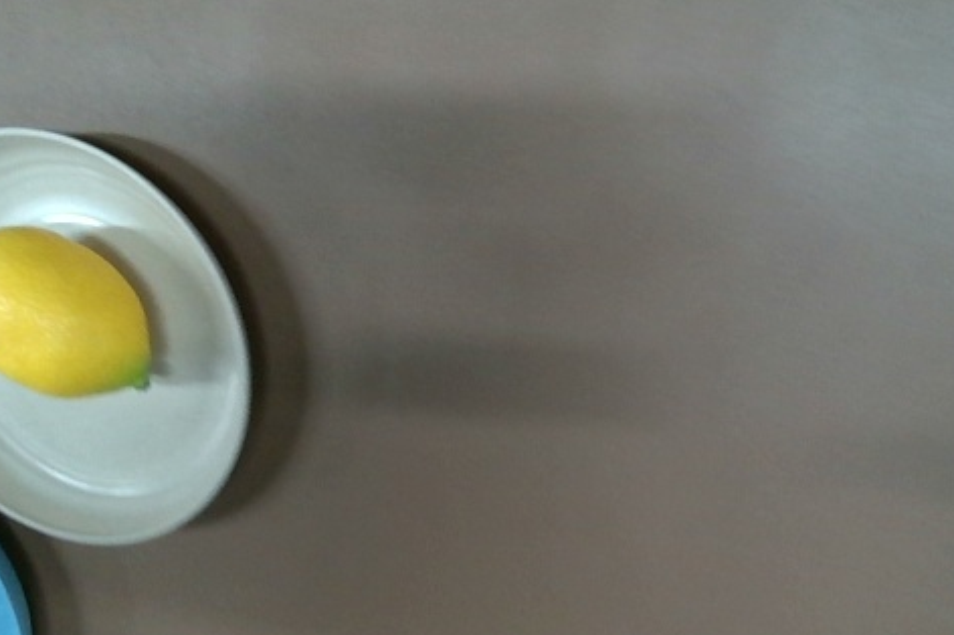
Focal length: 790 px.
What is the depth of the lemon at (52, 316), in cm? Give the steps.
Actual size ≈ 6.3 cm
Edge pixels: (22, 383), (84, 247)
Size in pixels = √((84 - 22)² + (383 - 247)²) = 149 px
Depth = focal length × actual size / size in pixels = 790 × 6.3 / 149 = 33.4 cm
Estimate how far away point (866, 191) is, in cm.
28.4
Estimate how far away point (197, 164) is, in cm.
34.0
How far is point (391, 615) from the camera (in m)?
0.39
